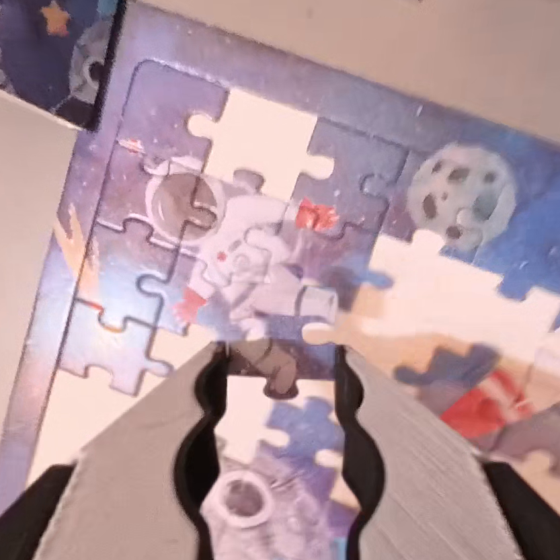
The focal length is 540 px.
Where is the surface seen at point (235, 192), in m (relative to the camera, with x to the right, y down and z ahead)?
(-0.015, -0.025, 0.191)

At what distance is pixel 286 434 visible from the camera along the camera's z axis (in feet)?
0.603

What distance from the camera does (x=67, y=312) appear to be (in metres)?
0.197

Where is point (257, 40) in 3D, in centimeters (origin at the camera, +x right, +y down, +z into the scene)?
(-0.7, -7.1, 19.3)

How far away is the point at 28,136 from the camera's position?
0.665ft

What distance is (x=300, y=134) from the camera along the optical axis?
0.190 m

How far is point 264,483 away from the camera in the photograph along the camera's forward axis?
0.602 ft

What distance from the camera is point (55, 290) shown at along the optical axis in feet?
0.651

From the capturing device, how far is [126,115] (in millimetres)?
197

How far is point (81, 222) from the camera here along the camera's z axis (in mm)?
198

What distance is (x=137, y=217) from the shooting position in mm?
196

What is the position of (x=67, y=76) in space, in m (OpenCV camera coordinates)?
(-0.066, -0.058, 0.187)
